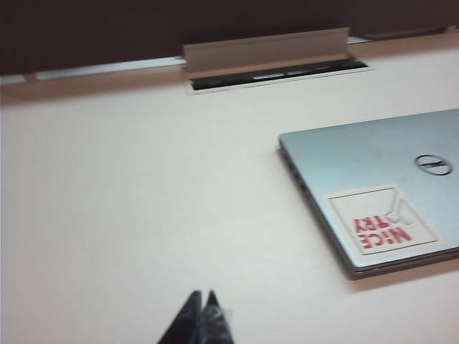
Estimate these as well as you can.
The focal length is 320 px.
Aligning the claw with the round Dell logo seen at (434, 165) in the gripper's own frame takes 24.9 cm right and 10.6 cm down.
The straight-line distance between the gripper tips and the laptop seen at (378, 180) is 33.6 cm.
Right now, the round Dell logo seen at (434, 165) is 39.9 cm from the gripper tips.
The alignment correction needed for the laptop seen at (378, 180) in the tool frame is 17.2 cm right and 11.3 cm down.
